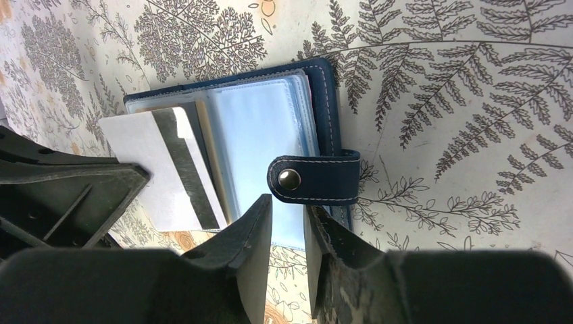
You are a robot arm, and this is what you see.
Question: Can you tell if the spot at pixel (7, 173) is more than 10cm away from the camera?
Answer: Yes.

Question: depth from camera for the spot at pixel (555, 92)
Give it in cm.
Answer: Approx. 8.9cm.

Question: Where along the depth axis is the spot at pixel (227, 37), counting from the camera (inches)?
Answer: Approx. 6.3in.

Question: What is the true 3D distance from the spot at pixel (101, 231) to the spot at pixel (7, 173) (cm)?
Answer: Approx. 6.1cm.

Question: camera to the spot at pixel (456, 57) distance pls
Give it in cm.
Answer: Approx. 10.1cm.

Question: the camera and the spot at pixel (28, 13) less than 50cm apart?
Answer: Yes.

